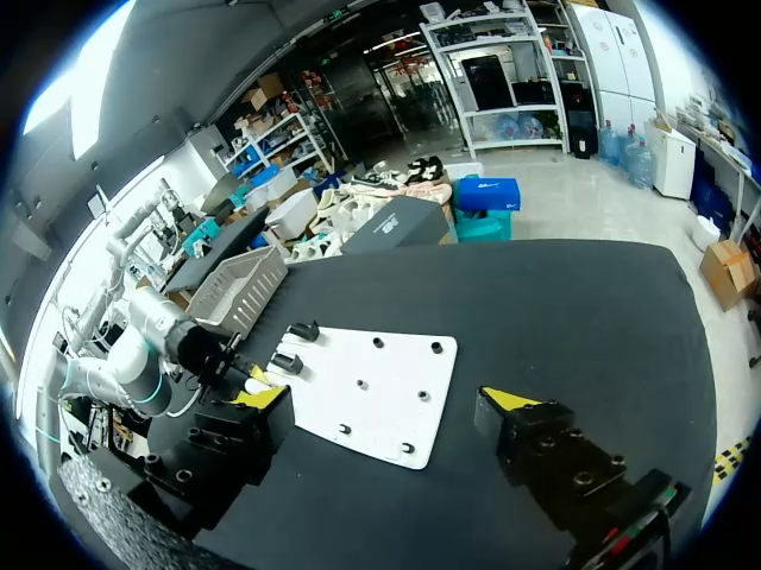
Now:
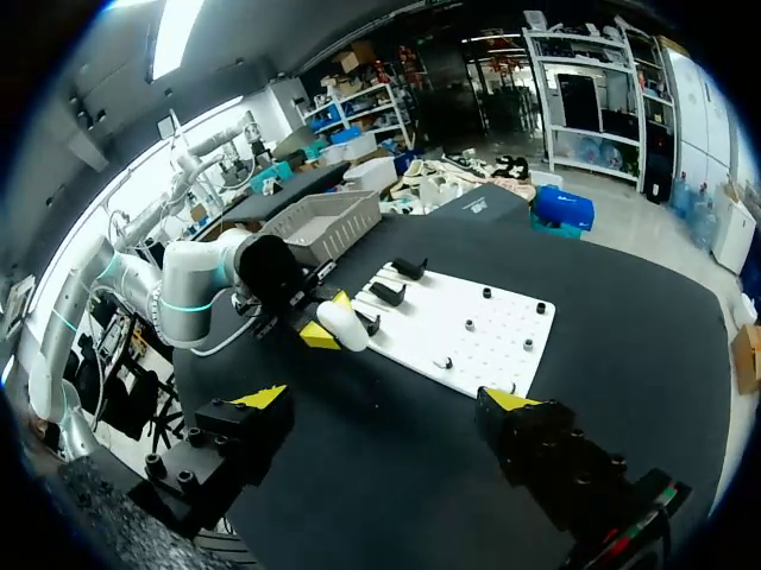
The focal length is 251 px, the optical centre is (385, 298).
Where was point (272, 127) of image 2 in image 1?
[197, 181]
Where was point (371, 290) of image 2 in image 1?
[274, 361]
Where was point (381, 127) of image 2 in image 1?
[299, 158]
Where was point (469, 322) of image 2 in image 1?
[360, 382]
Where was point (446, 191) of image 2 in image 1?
[358, 216]
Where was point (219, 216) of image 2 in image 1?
[163, 286]
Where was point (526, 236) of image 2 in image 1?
[424, 257]
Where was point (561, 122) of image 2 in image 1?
[474, 108]
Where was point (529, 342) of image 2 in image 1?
[423, 393]
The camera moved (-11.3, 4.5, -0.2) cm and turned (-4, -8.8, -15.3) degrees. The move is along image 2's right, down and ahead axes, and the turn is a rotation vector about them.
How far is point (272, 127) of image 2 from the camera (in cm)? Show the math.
In image 1: (197, 181)
Lens distortion: too large to triangulate
Depth by eye ≈ 369.0 cm
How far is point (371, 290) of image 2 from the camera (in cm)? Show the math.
In image 1: (274, 361)
Lens distortion: too large to triangulate
Depth by eye ≈ 38.5 cm
